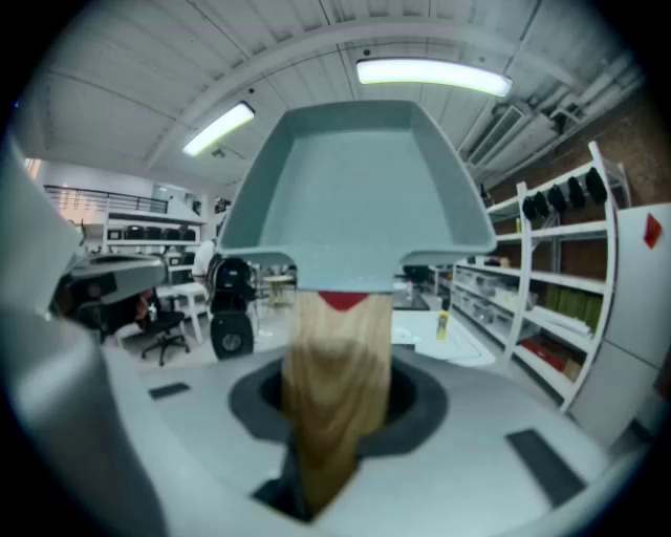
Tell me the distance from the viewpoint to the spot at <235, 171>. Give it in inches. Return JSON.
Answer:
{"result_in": 103}
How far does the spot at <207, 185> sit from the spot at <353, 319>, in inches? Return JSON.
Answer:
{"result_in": 172}
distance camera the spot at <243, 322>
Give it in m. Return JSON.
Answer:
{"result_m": 1.15}
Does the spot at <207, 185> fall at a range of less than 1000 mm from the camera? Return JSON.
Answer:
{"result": false}
